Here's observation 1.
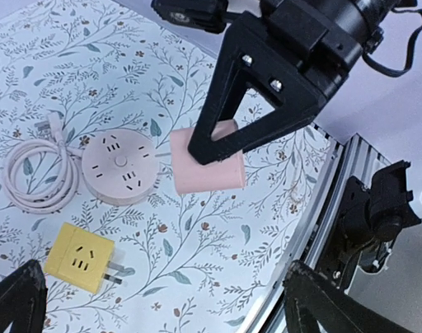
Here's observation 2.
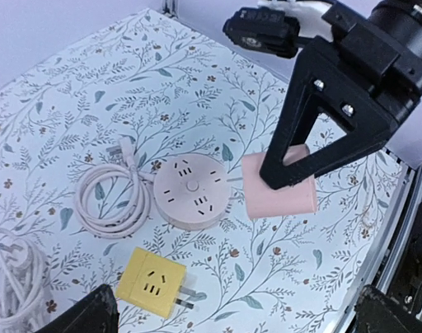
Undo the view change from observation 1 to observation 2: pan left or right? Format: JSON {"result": "right"}
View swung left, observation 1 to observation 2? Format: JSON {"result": "yes"}
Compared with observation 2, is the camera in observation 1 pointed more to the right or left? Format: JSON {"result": "right"}
